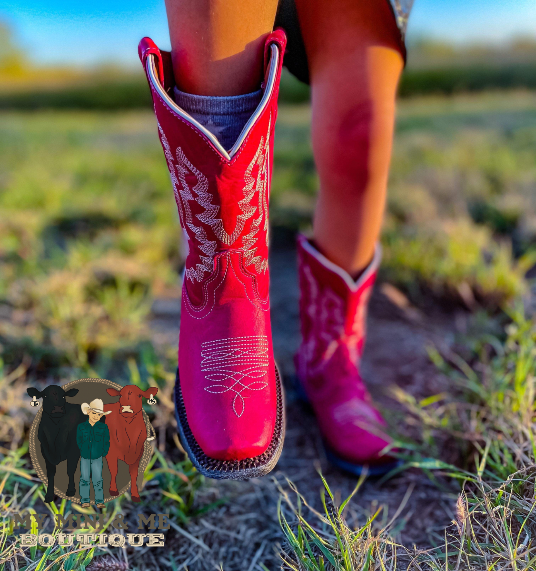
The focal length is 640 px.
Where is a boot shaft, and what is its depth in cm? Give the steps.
Position in the image: (219, 173)
Edge pixels: (166, 52), (262, 296)
Size in the image = √((262 − 166)² + (296 − 52)²) = 262 px
Actual size ≈ 17.8 cm
Depth = focal length × actual size ÷ size in the image = 640 × 17.8 ÷ 262 = 43.5 cm
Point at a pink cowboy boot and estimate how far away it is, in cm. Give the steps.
Position in the image: (224, 277)
Edge pixels: (169, 55), (235, 476)
Size in the image = √((235 − 169)² + (476 − 55)²) = 426 px
Actual size ≈ 29.8 cm
Depth = focal length × actual size ÷ size in the image = 640 × 29.8 ÷ 426 = 44.8 cm
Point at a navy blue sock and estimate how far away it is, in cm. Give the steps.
Position in the image: (220, 113)
Edge pixels: (177, 104), (250, 116)
Size in the image = √((250 − 177)² + (116 − 104)²) = 74 px
Actual size ≈ 5.0 cm
Depth = focal length × actual size ÷ size in the image = 640 × 5.0 ÷ 74 = 43.2 cm
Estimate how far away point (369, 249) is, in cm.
55.2
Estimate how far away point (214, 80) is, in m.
0.424
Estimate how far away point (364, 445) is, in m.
0.527
